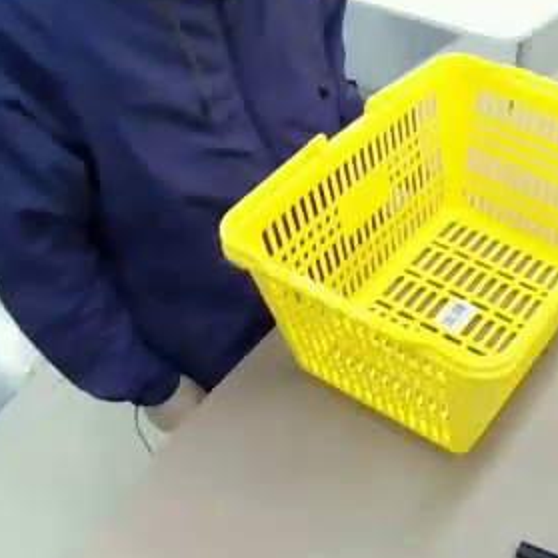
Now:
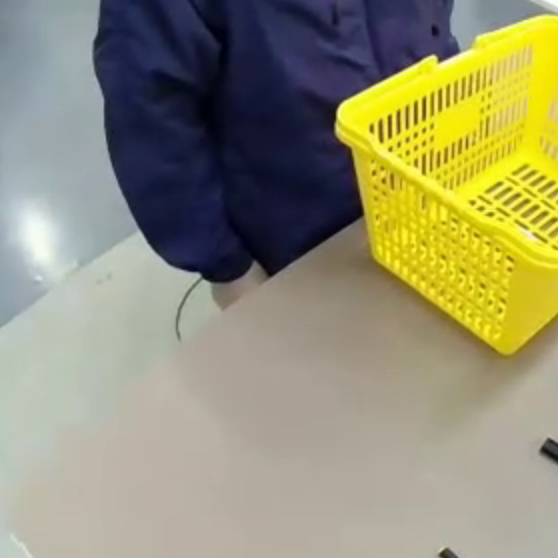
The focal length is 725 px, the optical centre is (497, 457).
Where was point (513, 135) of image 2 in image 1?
[432, 194]
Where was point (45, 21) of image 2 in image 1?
out of view
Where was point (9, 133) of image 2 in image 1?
out of view
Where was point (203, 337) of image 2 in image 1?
[136, 489]
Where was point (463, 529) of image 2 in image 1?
out of view
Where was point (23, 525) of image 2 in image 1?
out of view
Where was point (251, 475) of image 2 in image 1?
out of view
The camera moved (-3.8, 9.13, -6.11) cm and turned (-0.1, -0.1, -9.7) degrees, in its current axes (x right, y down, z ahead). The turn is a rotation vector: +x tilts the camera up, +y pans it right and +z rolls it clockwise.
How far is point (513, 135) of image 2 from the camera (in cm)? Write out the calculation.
In image 1: (432, 194)
Lens distortion: too large to triangulate
Depth by eye: about 81.6 cm
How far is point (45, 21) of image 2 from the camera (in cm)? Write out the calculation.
In image 1: out of view, so can't triangulate
Depth by eye: about 229.5 cm
